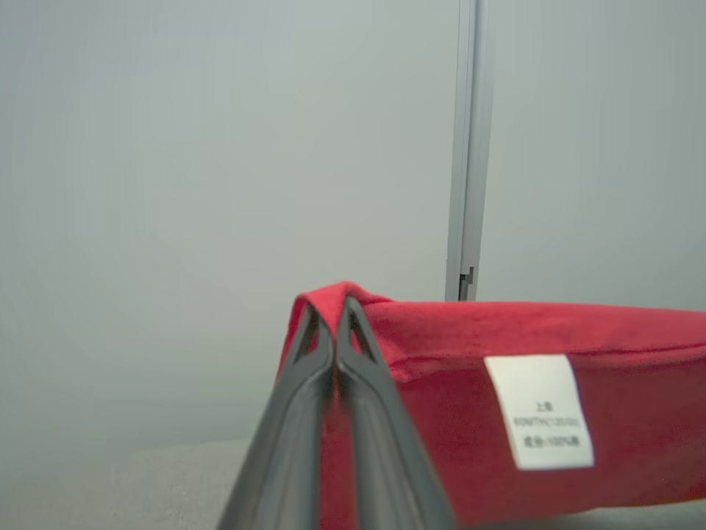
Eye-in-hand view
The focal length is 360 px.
Guess how far point (22, 32) is from the lens. Tell me briefly.
In camera coordinates, point (22, 32) has a depth of 50.2 centimetres.
How far does point (446, 202) sit from point (225, 339)? Tell me briefly.
The real-world distance between point (225, 339) and point (446, 202) is approximately 48.0 centimetres.
What's the depth of point (522, 277) in this frame? Tell me briefly.
The camera sees point (522, 277) at a depth of 73.5 centimetres.
Is point (225, 339) less than 29 centimetres out from the lens? Answer yes or no.
no
Depth of point (446, 202) from the viewer? Tell me briefly.
Point (446, 202) is at a depth of 67.5 centimetres.
How far does point (300, 258) lie from the point of view of this shot? Tell me briefly.
Point (300, 258) lies at roughly 64.7 centimetres from the camera.
I want to know how far point (283, 33) is from the camera. Tell me briefly.
The distance between the lens and point (283, 33) is 57.1 centimetres.
Check whether the distance from the camera to point (82, 442) is below 99 centimetres. Answer yes or no.
yes
